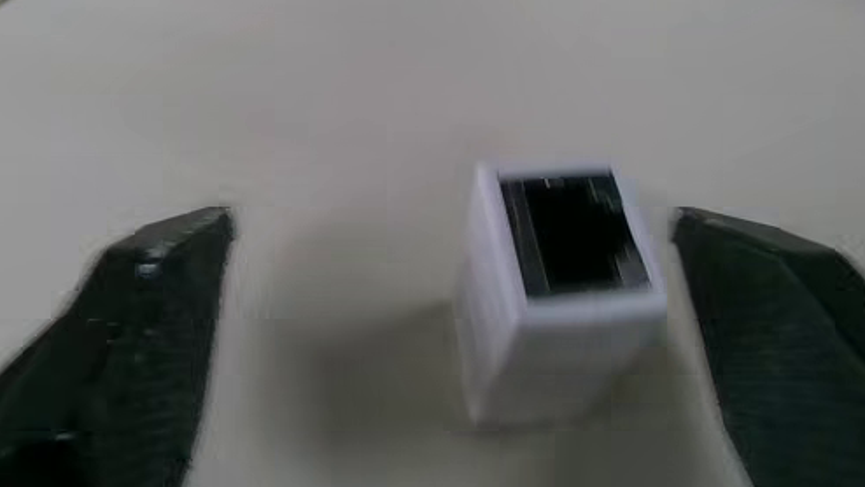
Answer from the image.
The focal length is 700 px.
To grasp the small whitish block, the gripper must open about 3 cm.
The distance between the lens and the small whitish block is 8 cm.
